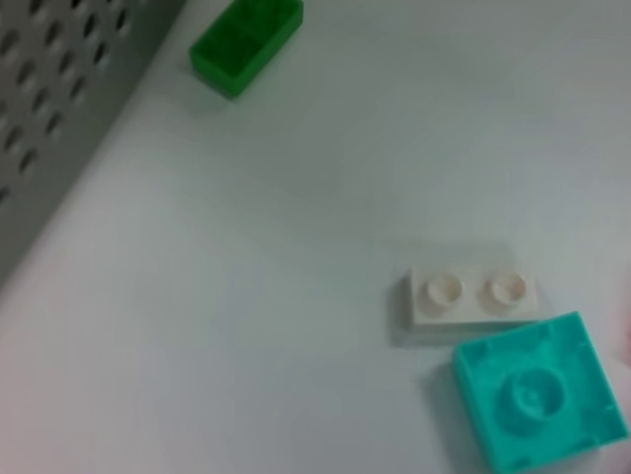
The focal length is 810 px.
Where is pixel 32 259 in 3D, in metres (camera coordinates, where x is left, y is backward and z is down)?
(0.073, -0.211, 0.006)

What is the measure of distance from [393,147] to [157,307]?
0.077 m

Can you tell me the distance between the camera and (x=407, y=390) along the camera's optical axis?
202mm

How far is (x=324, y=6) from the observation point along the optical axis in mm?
241

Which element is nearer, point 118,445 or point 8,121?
point 8,121

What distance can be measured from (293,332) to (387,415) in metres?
0.031

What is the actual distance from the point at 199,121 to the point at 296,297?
5.7cm

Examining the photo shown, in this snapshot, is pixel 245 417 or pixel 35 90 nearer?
pixel 35 90

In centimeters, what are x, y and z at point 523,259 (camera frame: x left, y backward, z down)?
(-5.5, -21.5, 0.6)

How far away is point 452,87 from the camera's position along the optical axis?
0.233 meters

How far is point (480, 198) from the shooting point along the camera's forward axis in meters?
0.221

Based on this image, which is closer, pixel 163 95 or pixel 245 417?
pixel 245 417

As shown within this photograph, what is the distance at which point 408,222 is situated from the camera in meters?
0.218

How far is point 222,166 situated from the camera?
0.222 m

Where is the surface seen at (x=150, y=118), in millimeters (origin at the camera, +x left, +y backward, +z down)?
(46, -226, -33)

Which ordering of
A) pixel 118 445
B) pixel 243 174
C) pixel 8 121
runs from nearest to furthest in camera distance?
1. pixel 8 121
2. pixel 118 445
3. pixel 243 174

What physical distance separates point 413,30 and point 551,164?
56mm

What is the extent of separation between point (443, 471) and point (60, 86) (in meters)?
0.124

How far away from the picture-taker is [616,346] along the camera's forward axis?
20.8cm

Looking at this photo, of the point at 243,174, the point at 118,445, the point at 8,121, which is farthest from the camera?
the point at 243,174

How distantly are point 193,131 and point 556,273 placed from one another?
105 millimetres

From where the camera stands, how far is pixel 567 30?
24.0cm

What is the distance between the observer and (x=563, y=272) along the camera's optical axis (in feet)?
0.703
